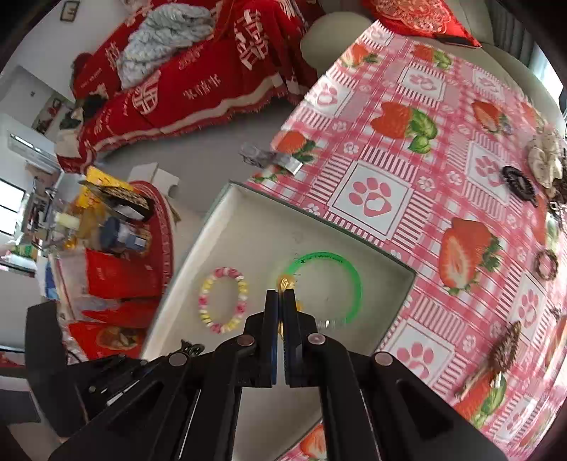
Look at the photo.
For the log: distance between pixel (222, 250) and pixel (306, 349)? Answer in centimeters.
19.1 cm
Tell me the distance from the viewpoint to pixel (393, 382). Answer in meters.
0.051 m
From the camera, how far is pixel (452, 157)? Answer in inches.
7.2 in
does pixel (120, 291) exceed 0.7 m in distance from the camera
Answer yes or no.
No
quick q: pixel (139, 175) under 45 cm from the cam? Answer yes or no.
No
